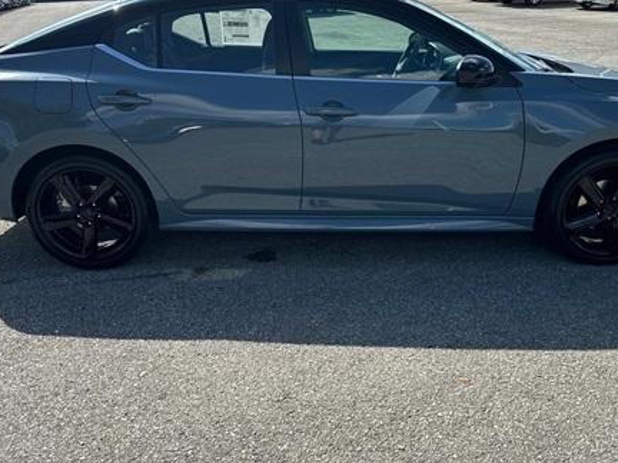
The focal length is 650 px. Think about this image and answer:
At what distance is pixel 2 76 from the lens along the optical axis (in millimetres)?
3774

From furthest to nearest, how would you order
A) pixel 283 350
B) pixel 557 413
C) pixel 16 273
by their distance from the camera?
pixel 16 273, pixel 283 350, pixel 557 413

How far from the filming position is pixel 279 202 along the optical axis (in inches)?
153

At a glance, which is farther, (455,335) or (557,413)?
(455,335)

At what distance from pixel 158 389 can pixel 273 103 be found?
1658 millimetres

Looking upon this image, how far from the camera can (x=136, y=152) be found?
12.4 ft

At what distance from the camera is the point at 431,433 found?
8.47 feet

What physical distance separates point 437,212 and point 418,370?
3.88 feet

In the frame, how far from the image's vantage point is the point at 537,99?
3.64m

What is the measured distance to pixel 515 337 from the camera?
323 centimetres

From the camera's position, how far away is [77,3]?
43.8m

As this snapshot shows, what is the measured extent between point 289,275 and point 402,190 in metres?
0.84

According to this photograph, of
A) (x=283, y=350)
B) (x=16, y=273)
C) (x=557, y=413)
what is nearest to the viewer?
(x=557, y=413)

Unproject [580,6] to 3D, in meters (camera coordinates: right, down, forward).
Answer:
(11.23, -9.33, 26.54)

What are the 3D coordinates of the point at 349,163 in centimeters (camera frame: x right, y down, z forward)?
(23, -39, 373)

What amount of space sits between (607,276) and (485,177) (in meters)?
0.94

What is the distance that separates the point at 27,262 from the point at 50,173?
2.19 feet

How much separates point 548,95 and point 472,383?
1.75m

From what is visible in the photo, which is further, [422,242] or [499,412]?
[422,242]

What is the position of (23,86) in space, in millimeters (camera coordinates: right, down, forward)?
(-1615, -824, 3740)

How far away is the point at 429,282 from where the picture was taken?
3814 millimetres

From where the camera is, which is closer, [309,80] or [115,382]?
[115,382]

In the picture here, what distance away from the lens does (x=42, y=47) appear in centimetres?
382
